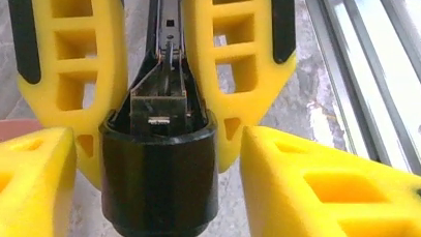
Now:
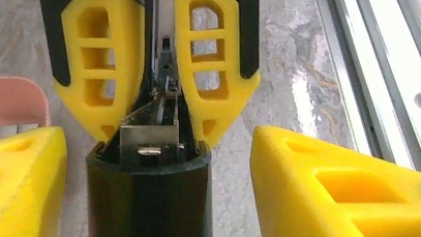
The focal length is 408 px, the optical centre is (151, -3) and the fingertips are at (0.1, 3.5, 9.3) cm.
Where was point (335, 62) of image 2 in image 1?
[338, 95]
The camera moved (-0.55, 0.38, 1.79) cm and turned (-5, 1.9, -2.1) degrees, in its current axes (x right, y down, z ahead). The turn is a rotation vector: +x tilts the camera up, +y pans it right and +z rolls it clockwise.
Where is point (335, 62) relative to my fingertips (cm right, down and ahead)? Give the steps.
In image 1: (338, 95)
Lens distortion: small
With the camera's turn undone = (338, 95) rotated by (5, -1.9, 2.1) degrees = (316, 63)
Parallax in x = 316 − 335 = -19 px
Pixels from centre = 316 − 151 = 165 px
Depth = (focal length × move right − pixels from centre × move ahead) / parallax = (408 × (-0.55) − 165 × 1.79) / (-19) = (-224.4 − 295.35) / (-19) = -519.75 / (-19) = 27.4 cm
Right of the camera = (x − centre x) × depth / focal length = (335 − 151) × 27.4 / 408 = 12.4 cm
Down from the camera = (y − centre y) × depth / focal length = (62 − (-3)) × 27.4 / 408 = 4.4 cm
Offset = (right, down, depth) − fingertips = (12.4, 4.4, 27.4) − (0.1, 3.5, 9.3) = (12.3, 0.9, 18.1) cm
Is that point where the fingertips would close? no
